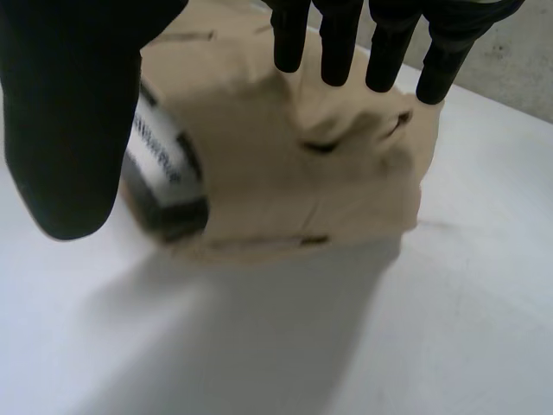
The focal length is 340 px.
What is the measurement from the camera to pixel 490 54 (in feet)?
1.905

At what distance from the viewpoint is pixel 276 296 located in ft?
0.552

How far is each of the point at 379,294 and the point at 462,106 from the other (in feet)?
1.468

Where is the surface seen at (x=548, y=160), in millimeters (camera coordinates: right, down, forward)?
(328, -53, 402)

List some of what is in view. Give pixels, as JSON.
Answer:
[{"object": "tag", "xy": [165, 172]}, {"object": "shorts", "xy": [285, 165]}]

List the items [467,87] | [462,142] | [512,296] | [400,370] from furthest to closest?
[467,87]
[462,142]
[512,296]
[400,370]

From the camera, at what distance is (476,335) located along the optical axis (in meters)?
0.166

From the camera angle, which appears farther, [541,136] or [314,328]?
[541,136]

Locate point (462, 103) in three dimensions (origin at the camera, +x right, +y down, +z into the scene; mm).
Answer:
(292, -157, 522)

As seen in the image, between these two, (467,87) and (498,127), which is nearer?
(498,127)

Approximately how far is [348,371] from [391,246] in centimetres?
8.5

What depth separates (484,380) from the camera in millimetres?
147

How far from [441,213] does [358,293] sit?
11.5 centimetres

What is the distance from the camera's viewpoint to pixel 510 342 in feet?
0.546

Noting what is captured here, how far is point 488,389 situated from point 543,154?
1.287 feet

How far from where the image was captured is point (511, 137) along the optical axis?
0.441m

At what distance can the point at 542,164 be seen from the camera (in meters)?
0.385

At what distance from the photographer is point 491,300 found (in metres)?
0.187
